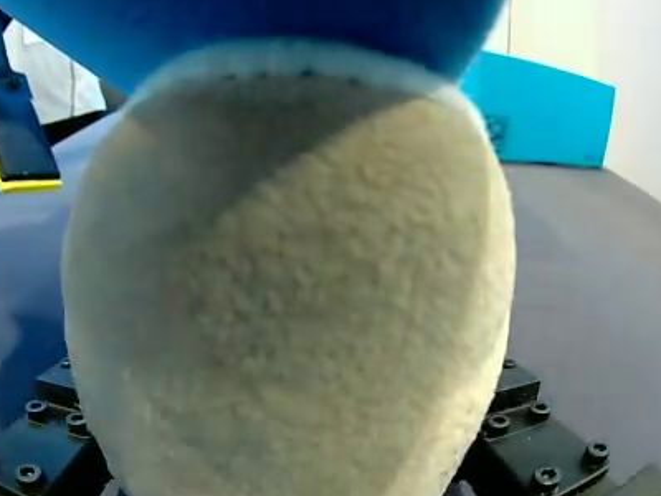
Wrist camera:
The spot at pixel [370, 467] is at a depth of 2 inches.
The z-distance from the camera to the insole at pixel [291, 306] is 2 inches.
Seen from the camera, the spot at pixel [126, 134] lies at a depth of 2 inches.
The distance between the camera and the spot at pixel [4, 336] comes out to 5 inches.
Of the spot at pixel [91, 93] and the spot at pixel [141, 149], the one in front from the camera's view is the spot at pixel [141, 149].
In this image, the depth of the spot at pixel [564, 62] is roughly 66 inches.
